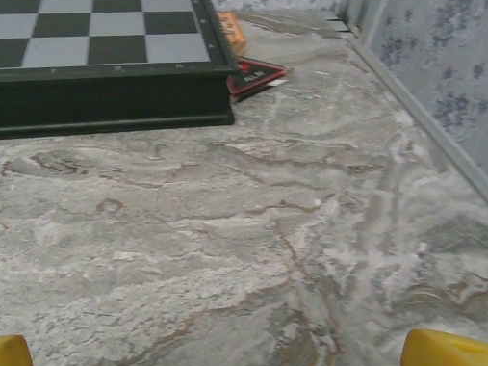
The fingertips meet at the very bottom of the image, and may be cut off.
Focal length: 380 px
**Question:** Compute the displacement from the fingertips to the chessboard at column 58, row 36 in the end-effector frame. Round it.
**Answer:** 11 centimetres left, 7 centimetres up, 22 centimetres forward

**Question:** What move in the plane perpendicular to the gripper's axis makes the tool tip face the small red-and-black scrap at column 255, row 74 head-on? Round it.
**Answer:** 3 centimetres right, 4 centimetres up

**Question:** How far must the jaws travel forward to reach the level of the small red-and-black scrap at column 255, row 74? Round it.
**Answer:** Approx. 26 centimetres

